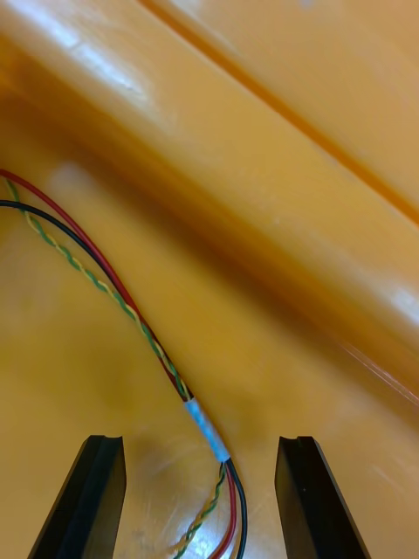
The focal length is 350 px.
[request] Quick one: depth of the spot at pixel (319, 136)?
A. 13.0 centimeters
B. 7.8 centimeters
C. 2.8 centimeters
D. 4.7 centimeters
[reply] D
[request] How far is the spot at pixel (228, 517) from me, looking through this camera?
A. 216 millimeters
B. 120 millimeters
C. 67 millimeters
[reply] B
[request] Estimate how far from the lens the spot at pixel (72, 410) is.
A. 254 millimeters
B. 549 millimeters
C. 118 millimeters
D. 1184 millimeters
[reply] C
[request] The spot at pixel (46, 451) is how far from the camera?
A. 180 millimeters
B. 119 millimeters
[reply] B
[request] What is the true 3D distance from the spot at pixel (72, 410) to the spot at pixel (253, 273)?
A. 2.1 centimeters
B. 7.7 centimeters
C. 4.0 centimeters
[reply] B
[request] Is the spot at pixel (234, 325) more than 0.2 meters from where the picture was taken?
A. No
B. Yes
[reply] A
